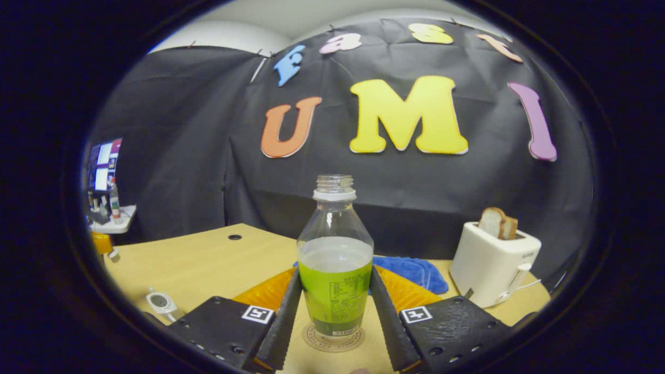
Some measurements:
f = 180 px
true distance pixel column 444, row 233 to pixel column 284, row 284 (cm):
45.3
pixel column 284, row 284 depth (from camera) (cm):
10.0
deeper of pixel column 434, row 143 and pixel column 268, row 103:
pixel column 268, row 103
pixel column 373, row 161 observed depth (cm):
49.5
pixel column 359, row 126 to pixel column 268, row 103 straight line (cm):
60.9
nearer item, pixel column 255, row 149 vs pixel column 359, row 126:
pixel column 359, row 126
